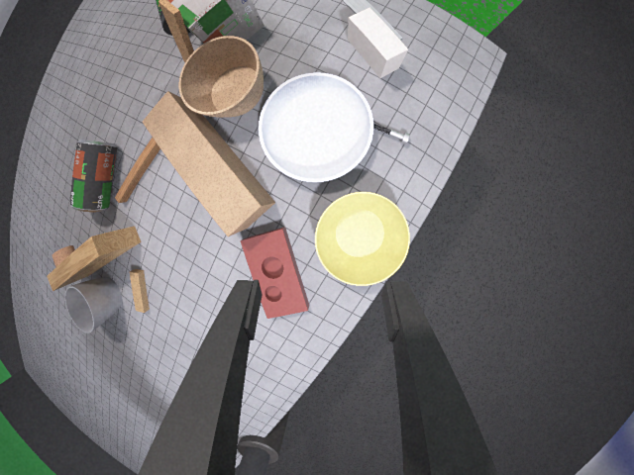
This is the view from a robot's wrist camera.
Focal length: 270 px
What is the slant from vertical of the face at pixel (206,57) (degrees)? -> around 9 degrees
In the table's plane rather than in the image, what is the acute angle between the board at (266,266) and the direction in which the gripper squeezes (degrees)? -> around 74 degrees
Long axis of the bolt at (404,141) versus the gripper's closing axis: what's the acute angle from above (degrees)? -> around 20 degrees
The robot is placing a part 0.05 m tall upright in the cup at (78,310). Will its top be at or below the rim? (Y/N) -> Y
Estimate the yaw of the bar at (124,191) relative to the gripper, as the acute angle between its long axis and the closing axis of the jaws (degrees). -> around 45 degrees
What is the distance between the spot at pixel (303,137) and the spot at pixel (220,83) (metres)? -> around 0.15 m
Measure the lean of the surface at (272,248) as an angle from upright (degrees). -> around 90 degrees
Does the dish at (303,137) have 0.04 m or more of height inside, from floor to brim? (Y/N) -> N
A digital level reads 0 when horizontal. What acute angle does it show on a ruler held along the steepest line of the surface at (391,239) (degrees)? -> around 61 degrees
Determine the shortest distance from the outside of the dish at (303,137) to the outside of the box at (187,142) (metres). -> around 0.03 m
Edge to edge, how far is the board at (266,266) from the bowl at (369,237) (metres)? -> around 0.04 m
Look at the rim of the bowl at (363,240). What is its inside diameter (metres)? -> around 0.11 m
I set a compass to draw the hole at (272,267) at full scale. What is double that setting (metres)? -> around 0.03 m
